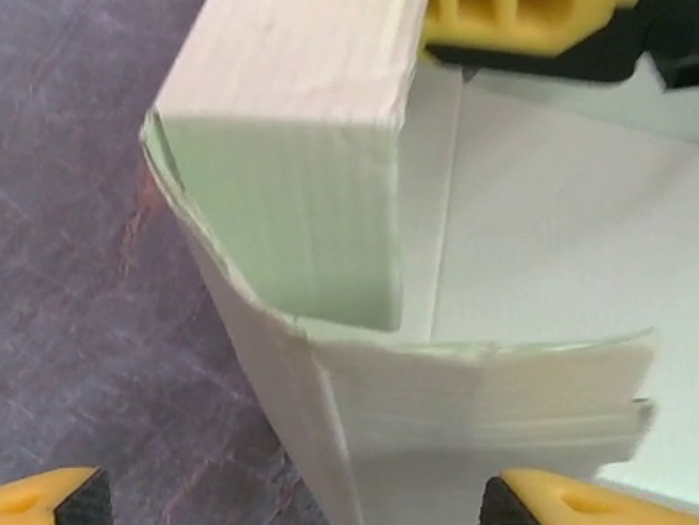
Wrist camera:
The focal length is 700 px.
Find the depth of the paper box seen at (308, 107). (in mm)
100mm.
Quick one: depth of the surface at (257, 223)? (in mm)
111mm.
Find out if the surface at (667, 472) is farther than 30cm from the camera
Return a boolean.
False
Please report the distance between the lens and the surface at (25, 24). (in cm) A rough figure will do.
24cm.
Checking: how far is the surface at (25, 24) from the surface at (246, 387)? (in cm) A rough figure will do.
16cm.
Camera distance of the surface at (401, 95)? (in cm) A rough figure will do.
10cm.
